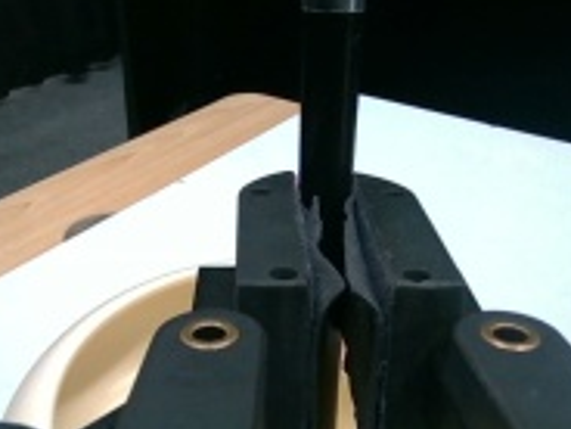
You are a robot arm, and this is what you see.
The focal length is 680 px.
(1) Between the spot at pixel <246, 418> and the spot at pixel <119, 284>, which is further from where the shot was taken?
Solution: spot at pixel <119, 284>
(2) Depth of the spot at pixel <150, 116> from the viewer, in inches? Just the number.
Solution: 59.2
(3) Distance from camera: which is greater, the spot at pixel <181, 253> or the spot at pixel <259, 163>?
Solution: spot at pixel <259, 163>
(4) Depth to the spot at pixel <445, 209>, please. Report lengths in inches. Just the number.
Solution: 15.5
(5) Compute the depth of the spot at pixel <63, 219> in camera coordinates. Report lengths in inches. Just the number.
Solution: 16.0
(6) The spot at pixel <63, 219> is how far from the spot at pixel <246, 418>, in inches? Just the number.
Solution: 14.5
